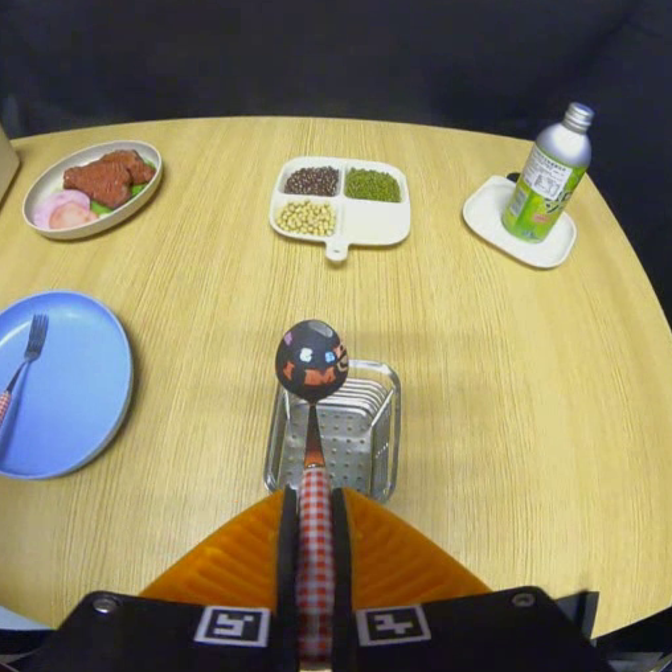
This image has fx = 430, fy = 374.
From the image, the width of the white divided tray at (372, 224) is estimated at 156 mm.
In the comparison between the small white dish at (483, 208) and the fork, the closer to the camera is the fork.
Seen from the camera, of the white divided tray at (372, 224) and the blue plate the further one is the white divided tray.
